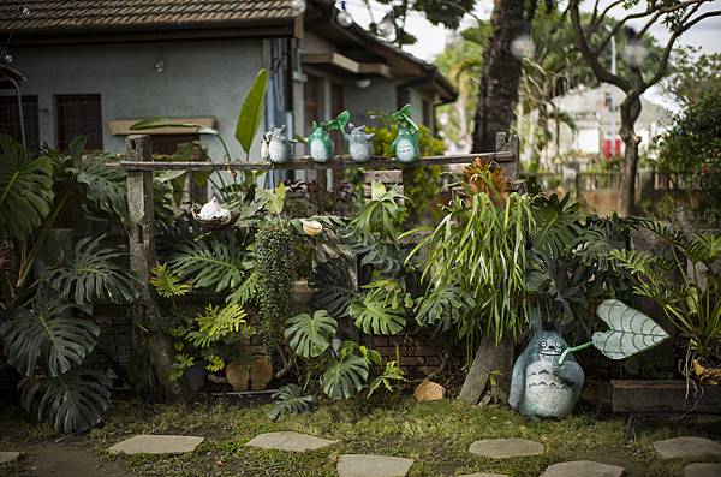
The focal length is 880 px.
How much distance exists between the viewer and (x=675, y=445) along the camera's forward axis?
489 cm

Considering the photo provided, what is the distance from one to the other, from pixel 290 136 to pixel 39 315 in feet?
20.7

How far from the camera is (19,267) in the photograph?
6.09m

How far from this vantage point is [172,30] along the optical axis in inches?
410

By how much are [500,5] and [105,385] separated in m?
8.43

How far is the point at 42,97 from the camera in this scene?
1120cm

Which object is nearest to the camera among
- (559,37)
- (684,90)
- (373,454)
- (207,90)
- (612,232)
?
(373,454)

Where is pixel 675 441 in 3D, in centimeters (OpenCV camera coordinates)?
(178, 115, 495)

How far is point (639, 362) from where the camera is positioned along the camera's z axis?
562cm

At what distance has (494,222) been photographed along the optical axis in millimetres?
5312

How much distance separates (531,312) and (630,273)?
684mm

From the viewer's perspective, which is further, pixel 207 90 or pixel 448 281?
pixel 207 90

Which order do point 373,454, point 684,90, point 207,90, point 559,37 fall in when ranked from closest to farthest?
point 373,454, point 207,90, point 684,90, point 559,37

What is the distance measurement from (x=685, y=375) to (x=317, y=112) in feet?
31.3

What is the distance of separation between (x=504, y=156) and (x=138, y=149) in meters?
2.51

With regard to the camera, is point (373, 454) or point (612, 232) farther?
point (612, 232)

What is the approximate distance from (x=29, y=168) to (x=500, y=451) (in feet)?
11.4

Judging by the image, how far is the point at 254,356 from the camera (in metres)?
6.23

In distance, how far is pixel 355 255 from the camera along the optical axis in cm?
602

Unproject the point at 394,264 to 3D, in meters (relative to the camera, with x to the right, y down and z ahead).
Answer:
(0.23, 0.18, 5.92)

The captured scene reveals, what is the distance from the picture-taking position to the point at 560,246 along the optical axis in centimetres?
565

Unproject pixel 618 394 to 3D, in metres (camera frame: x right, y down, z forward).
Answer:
(1.55, 0.94, 5.26)

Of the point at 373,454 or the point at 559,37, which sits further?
the point at 559,37
